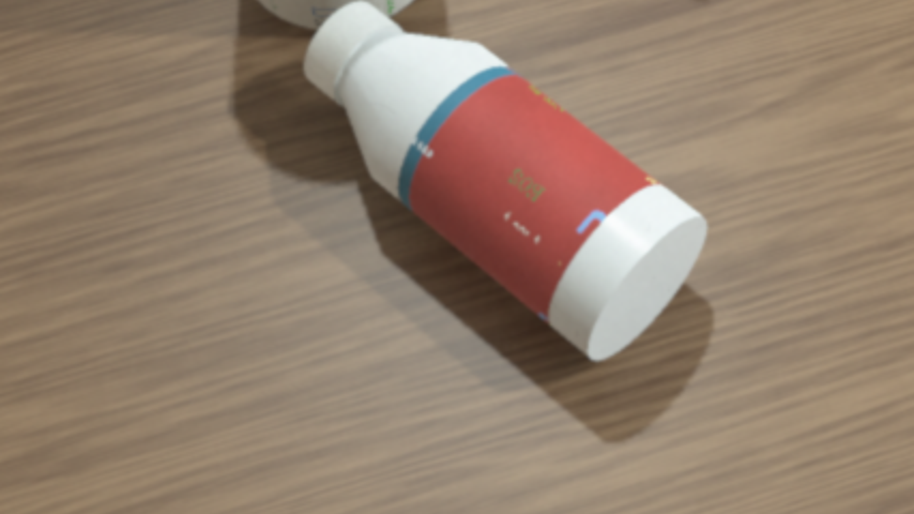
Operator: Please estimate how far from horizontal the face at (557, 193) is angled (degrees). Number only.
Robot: 11
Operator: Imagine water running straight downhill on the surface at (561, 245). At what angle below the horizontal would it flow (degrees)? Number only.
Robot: 34
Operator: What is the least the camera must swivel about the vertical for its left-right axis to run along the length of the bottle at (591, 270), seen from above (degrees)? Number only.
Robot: 44
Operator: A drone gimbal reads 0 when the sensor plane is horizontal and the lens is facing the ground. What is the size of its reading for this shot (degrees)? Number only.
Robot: 28
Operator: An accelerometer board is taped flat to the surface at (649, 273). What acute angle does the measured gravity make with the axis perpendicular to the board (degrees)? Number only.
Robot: 90
